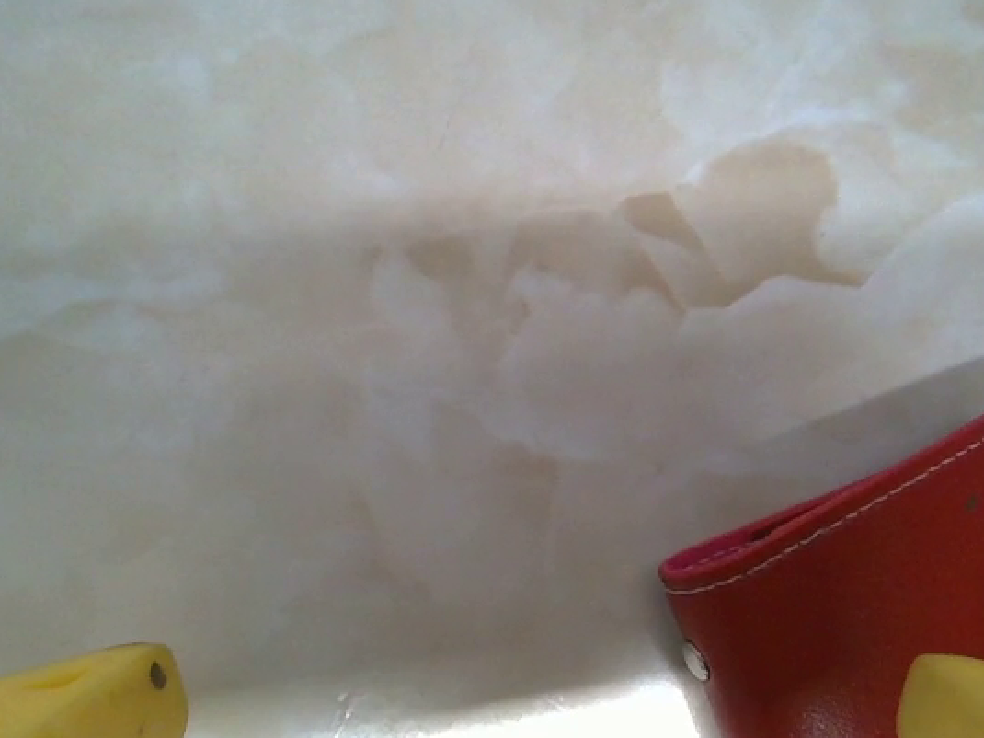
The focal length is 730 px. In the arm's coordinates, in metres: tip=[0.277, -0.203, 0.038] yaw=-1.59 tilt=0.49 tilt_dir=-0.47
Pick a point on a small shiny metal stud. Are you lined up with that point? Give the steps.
Small shiny metal stud: pixel (696, 661)
Spot straight below the gripper: (504, 626)
Offset right in the picture ≈ 0.030 m
Offset up in the picture ≈ -0.005 m
Picture right, in the arm's axes = (cos(yaw), sin(yaw)) = (cos(-1.59), sin(-1.59)) = (-0.019, -1.000)
Picture up, in the arm's axes = (-sin(yaw), cos(yaw)) = (1.000, -0.019)
Move = offset right * picture right + offset up * picture up = 0.030 * (-0.019, -1.000) + (-0.005) * (1.000, -0.019) = (-0.006, -0.030) m
Target = tip + move = (0.277, -0.203) + (-0.006, -0.030) = (0.271, -0.233) m
Distance to move = sqrt((-0.006)^2 + (-0.030)^2) = 0.031 m
Lined up (within 0.02 m)? 0.031 >= 0.02, so no
